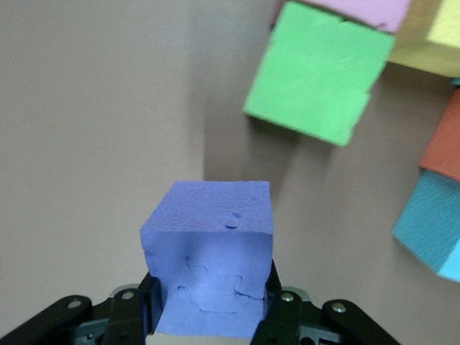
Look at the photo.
Prompt: As a shutter curtain closes across the frame starting from the right, which is hidden last, the purple block near (208, 237) or the green block near (319, 71)?
Response: the purple block

Prompt: To get the green block near (319, 71) more centred, should the arm rotate the camera a bit left?
Response: no

Prompt: Reading the photo row by row from the bottom, which of the purple block near (208, 237) or the green block near (319, 71) would you reach first?
Response: the purple block

